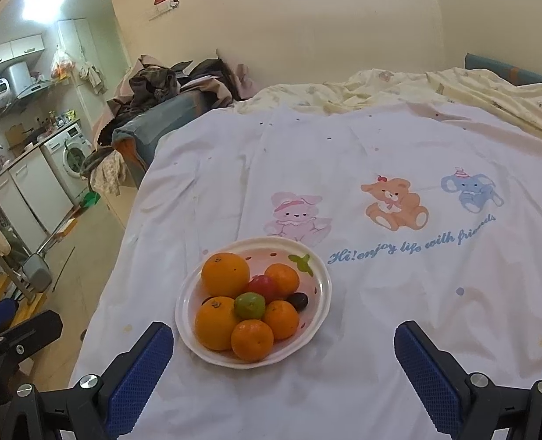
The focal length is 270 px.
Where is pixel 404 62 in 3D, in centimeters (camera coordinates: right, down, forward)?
(78.9, -99.0, 130.8)

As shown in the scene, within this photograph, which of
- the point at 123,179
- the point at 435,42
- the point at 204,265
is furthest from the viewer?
the point at 435,42

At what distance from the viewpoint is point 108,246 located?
58.32 inches

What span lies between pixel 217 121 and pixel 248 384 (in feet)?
2.466

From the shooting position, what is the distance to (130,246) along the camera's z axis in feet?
1.435

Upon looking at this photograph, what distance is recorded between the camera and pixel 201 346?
0.903 feet

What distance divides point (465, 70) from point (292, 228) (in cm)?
127.2

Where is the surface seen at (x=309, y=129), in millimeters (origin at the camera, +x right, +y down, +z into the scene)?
(105, -253, 719)

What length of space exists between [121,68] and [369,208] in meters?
3.773

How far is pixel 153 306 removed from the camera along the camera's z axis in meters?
0.337

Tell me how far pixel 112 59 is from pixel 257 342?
383.4cm

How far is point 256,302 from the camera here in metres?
0.267

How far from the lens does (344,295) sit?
0.982 feet

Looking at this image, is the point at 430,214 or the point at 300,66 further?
the point at 300,66

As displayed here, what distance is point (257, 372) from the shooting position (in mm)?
250

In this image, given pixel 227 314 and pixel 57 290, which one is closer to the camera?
pixel 227 314

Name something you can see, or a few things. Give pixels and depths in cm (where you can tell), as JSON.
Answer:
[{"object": "white plate", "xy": [321, 302], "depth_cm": 29.1}, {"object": "yellow quilt", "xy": [536, 105]}, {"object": "green citrus", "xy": [249, 305], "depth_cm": 26.5}, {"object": "white bed sheet", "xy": [448, 306], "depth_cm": 24.4}]

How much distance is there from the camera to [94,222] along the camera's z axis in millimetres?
1855
